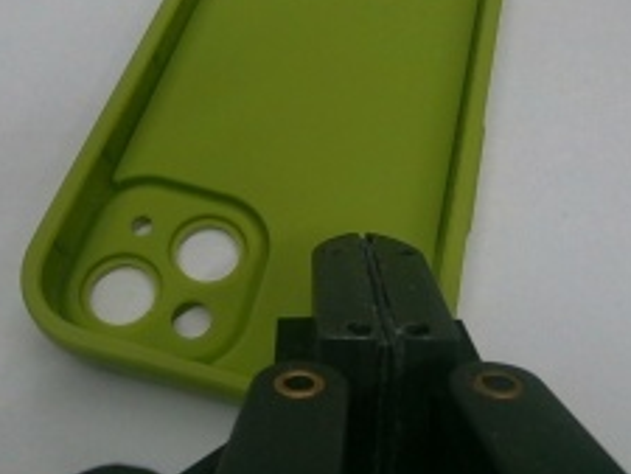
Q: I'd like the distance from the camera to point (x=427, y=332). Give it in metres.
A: 0.072 m.
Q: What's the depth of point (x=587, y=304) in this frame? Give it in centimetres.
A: 12.6 cm.
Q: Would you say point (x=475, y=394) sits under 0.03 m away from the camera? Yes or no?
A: No.
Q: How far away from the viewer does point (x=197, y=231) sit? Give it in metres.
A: 0.124 m.
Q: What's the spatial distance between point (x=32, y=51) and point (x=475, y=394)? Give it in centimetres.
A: 12.8 cm.
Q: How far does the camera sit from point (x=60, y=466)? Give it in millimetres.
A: 101 mm.
